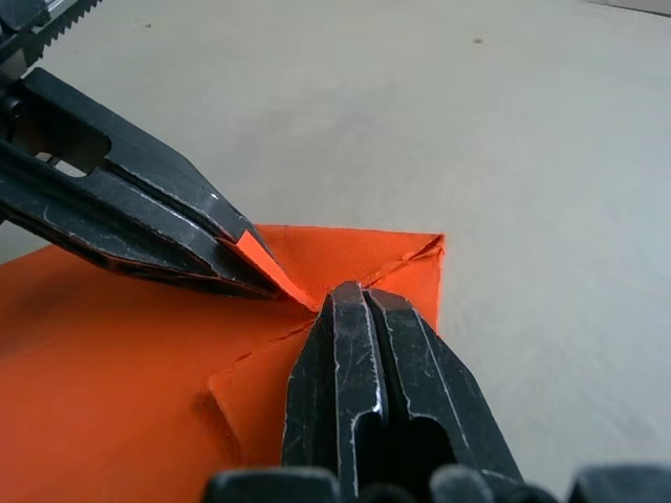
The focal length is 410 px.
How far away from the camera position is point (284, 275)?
11.1cm

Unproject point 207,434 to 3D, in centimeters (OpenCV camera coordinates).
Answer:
(-2.9, 4.2, 9.1)

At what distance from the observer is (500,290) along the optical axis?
0.378ft

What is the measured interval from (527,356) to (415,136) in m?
0.097

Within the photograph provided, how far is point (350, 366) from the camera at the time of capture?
0.212 ft

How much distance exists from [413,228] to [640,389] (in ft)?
0.237

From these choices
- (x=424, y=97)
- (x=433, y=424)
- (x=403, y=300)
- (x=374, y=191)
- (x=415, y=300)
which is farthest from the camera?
(x=424, y=97)

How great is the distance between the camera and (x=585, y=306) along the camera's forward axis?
109mm

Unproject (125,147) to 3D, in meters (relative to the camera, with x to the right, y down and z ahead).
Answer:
(-0.051, -0.025, 0.098)

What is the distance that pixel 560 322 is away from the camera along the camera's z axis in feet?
0.349

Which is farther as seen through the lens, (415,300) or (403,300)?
(415,300)

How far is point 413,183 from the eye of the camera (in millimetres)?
146

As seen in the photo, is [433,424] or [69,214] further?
[69,214]

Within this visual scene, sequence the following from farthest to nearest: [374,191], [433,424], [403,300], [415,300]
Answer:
[374,191], [415,300], [403,300], [433,424]

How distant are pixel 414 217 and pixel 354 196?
2.3 cm

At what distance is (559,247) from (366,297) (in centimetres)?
7.1

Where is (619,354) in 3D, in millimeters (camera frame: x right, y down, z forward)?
(70, 26, 99)

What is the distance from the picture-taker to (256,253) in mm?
104

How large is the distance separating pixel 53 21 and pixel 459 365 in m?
0.124

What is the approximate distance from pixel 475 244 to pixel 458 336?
0.032 m

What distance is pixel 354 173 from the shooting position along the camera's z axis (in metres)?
0.153

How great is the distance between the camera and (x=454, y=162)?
151mm
